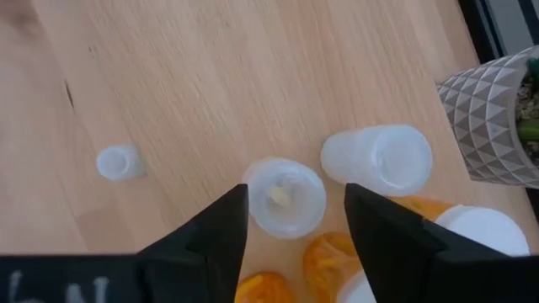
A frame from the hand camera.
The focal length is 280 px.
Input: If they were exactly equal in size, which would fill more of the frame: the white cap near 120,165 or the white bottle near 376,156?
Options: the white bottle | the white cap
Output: the white bottle
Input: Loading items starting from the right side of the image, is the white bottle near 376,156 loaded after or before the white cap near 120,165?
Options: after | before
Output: before
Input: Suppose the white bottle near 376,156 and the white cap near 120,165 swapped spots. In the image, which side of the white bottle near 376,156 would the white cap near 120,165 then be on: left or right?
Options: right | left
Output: right
